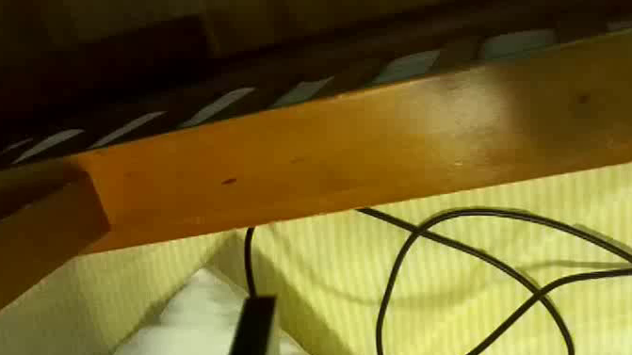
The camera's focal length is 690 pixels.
What depth would a depth sensor at the camera report for the spot seen at (485, 126) in mm? Leave out the unit.
=> 357
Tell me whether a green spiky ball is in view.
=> No, there is no green spiky ball in view.
the spot at (222, 337) or the spot at (136, 267) nearer to camera
=> spot at (222, 337)
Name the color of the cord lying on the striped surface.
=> Black
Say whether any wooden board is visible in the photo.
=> Yes, there is.
